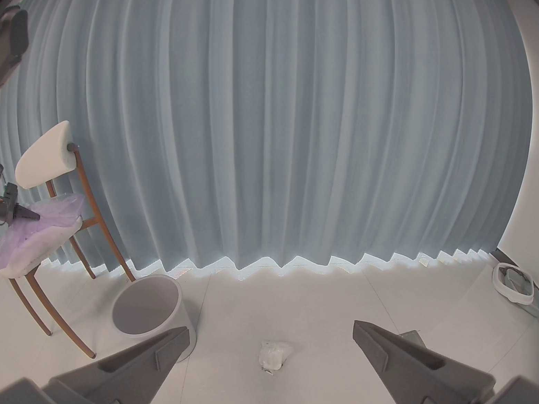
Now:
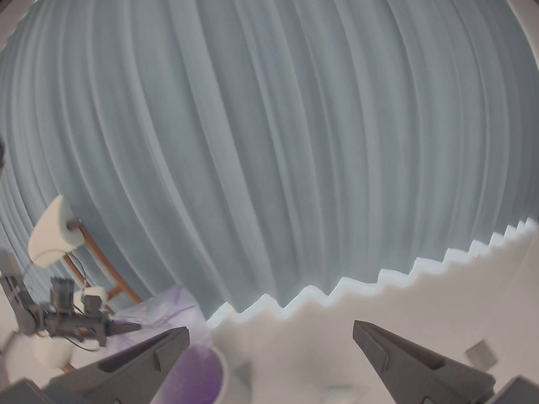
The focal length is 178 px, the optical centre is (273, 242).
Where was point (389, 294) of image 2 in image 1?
[337, 276]
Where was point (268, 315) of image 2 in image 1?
[225, 274]
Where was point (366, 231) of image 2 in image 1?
[324, 214]
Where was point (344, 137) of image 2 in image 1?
[322, 132]
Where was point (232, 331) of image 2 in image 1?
[189, 283]
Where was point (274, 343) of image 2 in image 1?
[226, 298]
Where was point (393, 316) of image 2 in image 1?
[335, 294]
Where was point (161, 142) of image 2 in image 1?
[173, 95]
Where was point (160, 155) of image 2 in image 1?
[168, 106]
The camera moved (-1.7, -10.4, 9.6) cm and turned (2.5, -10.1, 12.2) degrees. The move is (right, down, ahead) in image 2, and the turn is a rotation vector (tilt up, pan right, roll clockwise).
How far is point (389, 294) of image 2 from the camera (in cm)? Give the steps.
In image 1: (337, 276)
Lens distortion: too large to triangulate
Depth ~ 67.3 cm
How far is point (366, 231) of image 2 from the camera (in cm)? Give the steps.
In image 1: (324, 214)
Lens distortion: too large to triangulate
Depth ~ 61.0 cm
